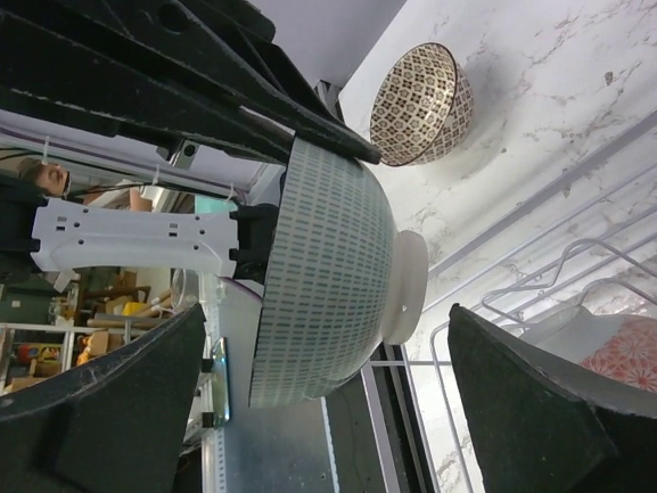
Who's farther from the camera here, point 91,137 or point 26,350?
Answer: Point 26,350
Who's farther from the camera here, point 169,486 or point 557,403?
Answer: Point 169,486
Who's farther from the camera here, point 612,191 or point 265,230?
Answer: Point 265,230
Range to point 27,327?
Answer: Roughly 3542 mm
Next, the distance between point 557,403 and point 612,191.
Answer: Roughly 287 mm
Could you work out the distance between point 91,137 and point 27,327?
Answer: Roughly 3551 mm
